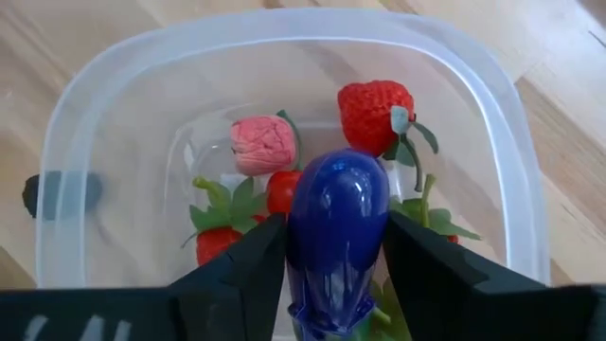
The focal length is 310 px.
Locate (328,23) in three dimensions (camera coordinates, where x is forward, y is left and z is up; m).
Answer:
(0.152, -0.010, 0.074)

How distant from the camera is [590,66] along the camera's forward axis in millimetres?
151

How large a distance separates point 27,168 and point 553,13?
0.27m

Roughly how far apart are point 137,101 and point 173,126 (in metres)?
0.02

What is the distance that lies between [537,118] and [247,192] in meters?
0.15

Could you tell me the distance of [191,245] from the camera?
0.498 ft

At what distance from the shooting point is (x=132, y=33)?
154 mm

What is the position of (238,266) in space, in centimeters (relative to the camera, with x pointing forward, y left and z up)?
(6.7, 1.5, -2.0)

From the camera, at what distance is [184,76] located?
0.501ft

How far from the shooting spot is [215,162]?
0.499 ft

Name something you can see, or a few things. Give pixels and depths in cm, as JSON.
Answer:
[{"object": "tupperware", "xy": [283, 38], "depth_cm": 15.2}]

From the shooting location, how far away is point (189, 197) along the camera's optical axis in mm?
152

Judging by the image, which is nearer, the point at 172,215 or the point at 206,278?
the point at 206,278

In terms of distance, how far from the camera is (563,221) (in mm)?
150

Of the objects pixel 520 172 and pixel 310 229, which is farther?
pixel 520 172

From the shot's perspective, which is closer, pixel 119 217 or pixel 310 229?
pixel 310 229

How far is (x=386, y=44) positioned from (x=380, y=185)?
0.300 ft

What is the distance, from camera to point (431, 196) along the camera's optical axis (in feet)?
0.49
